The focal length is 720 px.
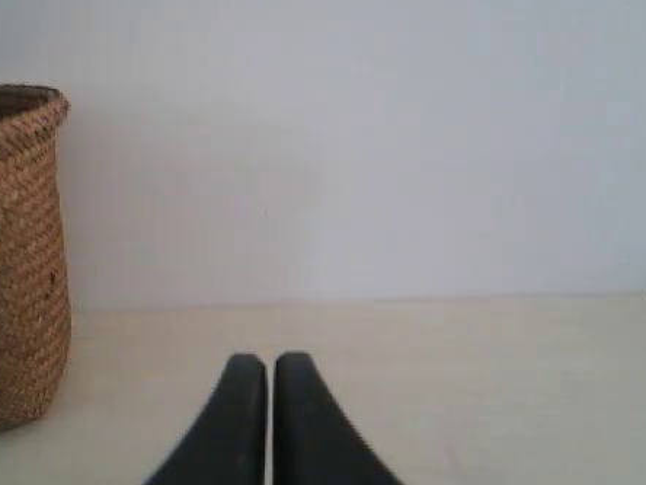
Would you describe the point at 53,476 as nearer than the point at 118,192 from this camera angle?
Yes

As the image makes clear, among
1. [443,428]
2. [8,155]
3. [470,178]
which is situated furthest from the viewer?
[470,178]

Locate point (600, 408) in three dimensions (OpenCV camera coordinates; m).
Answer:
(0.206, 0.123, 0.559)

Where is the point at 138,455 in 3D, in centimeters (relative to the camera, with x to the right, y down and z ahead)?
(-13.2, 15.2, 51.6)

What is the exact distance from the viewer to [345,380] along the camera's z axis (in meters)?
0.60

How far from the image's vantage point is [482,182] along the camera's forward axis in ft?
2.19

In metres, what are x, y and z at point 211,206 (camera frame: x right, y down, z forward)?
(-0.104, -0.034, 0.665)

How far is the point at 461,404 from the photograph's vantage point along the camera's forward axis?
0.56 m

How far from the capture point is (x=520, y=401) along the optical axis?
1.864 feet

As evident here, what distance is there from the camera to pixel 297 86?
0.62 meters

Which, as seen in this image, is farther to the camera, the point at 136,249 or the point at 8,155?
the point at 136,249

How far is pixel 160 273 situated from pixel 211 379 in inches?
5.56

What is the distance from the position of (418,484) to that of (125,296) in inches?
13.90

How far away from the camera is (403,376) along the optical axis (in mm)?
602

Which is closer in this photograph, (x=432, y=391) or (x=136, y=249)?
(x=432, y=391)

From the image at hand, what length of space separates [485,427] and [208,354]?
0.24 m

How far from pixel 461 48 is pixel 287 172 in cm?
18.5

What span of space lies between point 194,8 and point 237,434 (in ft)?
1.80

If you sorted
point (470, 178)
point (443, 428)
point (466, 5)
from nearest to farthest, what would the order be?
point (443, 428) → point (466, 5) → point (470, 178)

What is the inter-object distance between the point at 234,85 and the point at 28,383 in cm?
29.3

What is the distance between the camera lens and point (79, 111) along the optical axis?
0.62m

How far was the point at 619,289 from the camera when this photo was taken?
28.56 inches

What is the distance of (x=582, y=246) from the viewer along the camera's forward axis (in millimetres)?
703
